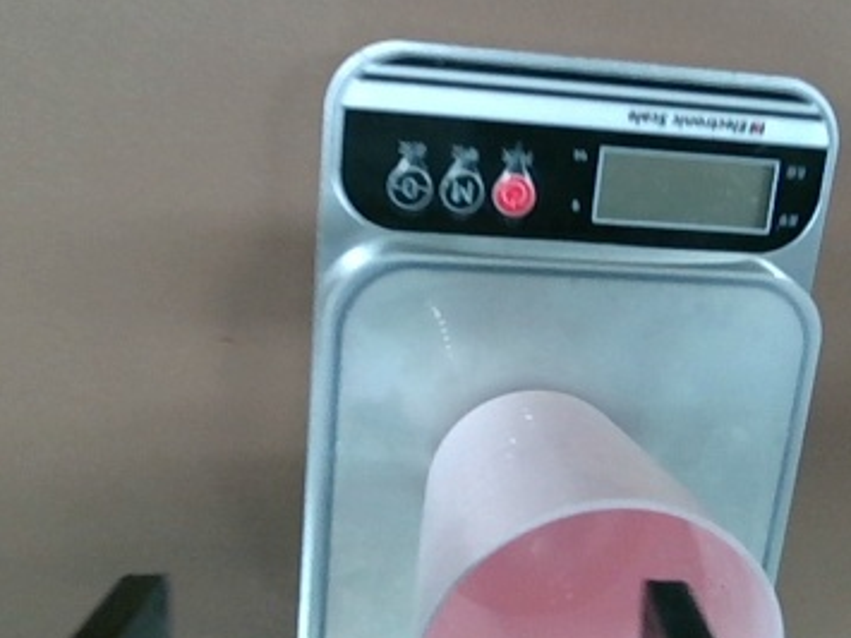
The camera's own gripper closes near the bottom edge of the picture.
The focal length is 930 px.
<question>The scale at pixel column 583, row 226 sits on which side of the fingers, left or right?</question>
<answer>right</answer>
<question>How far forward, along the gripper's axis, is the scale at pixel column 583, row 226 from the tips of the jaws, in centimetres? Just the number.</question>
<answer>9.7</answer>
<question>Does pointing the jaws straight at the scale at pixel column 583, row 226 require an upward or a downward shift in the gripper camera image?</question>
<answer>up</answer>
